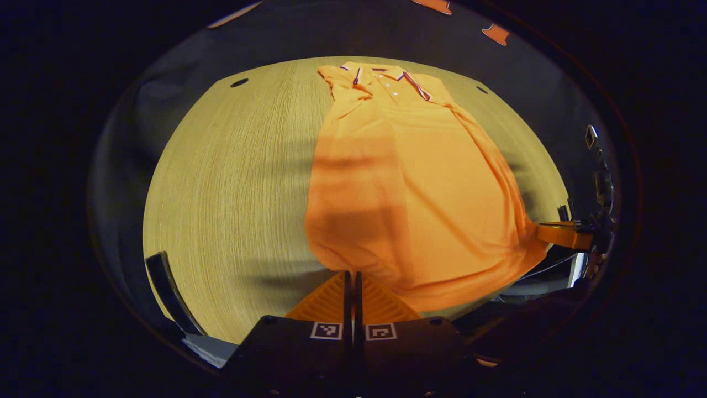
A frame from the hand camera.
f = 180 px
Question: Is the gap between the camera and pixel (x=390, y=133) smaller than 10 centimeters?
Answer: No.

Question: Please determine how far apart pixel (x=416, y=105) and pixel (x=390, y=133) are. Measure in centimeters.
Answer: About 13.4 centimeters.

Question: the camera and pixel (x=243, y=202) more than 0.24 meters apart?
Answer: No.

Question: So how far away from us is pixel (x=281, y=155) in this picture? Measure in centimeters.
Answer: About 20.9 centimeters.

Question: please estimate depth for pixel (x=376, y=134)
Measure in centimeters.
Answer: About 22.5 centimeters.

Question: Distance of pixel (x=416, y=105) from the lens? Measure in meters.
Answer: About 0.278 meters.

